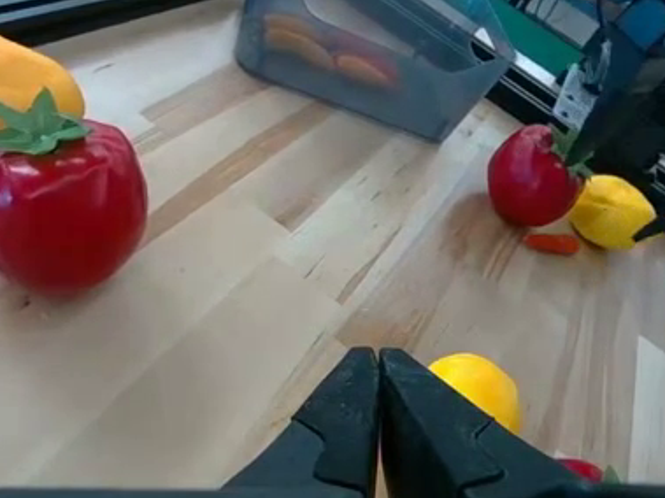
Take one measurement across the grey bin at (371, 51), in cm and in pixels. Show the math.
Physical size ≈ 18.3 cm
Opposite edges: (245, 13), (502, 71)
Size in pixels = √((502 − 245)² + (71 − 13)²) = 263 px
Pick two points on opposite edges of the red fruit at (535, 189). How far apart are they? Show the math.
Physical size ≈ 6.3 cm
Opposite edges: (506, 141), (553, 219)
Size in pixels = √((553 − 506)² + (219 − 141)²) = 91 px
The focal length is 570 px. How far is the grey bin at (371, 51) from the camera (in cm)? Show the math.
Distance from the camera = focal length × physical size ÷ size in pixels = 570 × 18.3 ÷ 263 = 39.7 cm
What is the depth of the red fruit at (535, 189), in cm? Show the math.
Distance from the camera = focal length × physical size ÷ size in pixels = 570 × 6.3 ÷ 91 = 39.5 cm
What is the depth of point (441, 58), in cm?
51.8
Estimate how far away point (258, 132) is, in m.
0.360
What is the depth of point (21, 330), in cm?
21.5
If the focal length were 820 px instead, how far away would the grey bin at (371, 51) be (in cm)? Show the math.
Distance from the camera = focal length × physical size ÷ size in pixels = 820 × 18.3 ÷ 263 = 57.1 cm
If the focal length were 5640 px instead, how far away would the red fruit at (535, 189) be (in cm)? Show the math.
Distance from the camera = focal length × physical size ÷ size in pixels = 5640 × 6.3 ÷ 91 = 390.5 cm
